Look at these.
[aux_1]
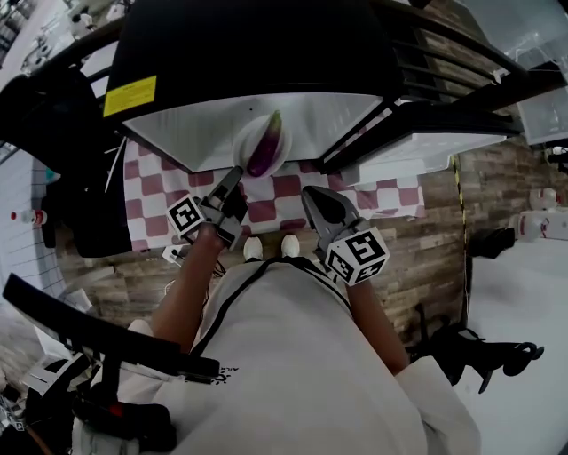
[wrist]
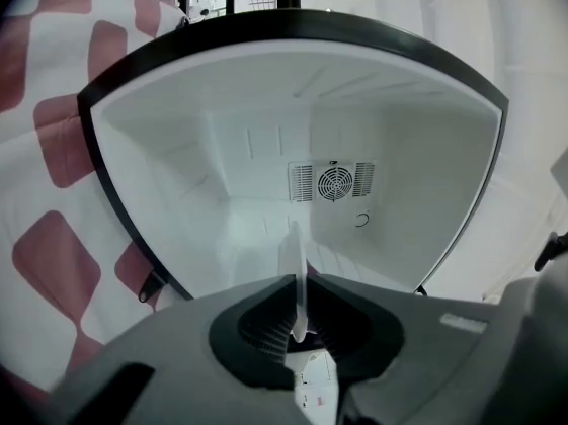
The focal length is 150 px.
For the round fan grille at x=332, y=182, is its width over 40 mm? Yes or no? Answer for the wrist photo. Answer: Yes
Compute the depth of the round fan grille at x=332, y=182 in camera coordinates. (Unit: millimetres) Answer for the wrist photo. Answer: 352
